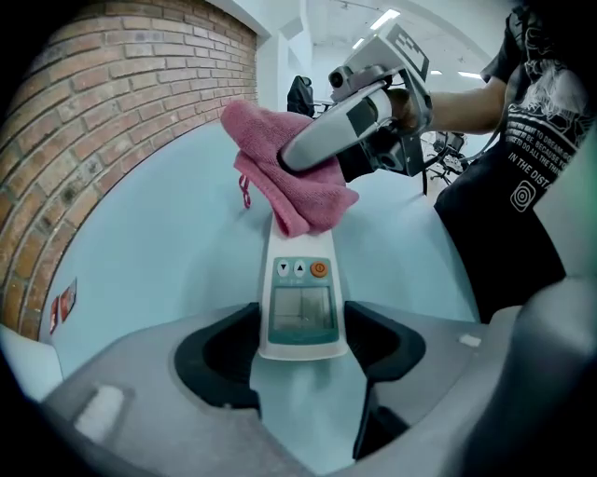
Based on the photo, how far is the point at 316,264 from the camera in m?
0.098

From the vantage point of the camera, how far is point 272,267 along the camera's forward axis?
0.097 metres

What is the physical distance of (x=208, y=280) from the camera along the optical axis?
107mm

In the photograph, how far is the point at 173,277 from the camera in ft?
0.339

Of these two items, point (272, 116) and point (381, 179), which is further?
point (381, 179)

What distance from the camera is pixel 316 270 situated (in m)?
0.097

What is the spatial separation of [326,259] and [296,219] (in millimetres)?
40

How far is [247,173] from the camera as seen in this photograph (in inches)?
4.00

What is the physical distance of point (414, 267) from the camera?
0.128 metres

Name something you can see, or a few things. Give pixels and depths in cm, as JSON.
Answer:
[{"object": "white remote control", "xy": [300, 299], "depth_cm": 8.7}]

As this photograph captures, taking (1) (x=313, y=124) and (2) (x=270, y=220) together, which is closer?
(1) (x=313, y=124)

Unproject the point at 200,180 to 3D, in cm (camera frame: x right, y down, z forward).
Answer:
(-16.8, -8.9, 19.5)

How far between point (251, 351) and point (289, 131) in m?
0.152

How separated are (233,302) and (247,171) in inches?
4.08

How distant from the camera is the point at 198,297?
97mm

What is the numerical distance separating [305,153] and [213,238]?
0.395ft

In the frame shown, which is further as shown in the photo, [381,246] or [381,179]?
[381,179]

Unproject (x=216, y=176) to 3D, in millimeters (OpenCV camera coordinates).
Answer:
(-140, -95, 202)
